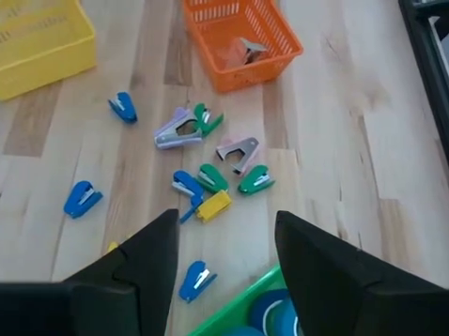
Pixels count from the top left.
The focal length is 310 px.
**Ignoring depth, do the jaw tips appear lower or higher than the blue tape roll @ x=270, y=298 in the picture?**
higher

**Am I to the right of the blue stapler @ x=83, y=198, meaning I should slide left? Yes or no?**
yes

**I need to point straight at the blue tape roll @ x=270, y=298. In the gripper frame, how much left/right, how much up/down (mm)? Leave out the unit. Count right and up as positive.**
[+55, -153]

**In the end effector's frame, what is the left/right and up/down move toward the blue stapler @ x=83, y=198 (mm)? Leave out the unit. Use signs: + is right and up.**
[-134, -85]

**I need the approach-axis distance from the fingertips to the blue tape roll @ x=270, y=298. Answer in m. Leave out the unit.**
0.124

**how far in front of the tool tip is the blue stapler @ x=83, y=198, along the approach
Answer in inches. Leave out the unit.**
7.6

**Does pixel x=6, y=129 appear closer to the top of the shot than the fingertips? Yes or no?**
yes

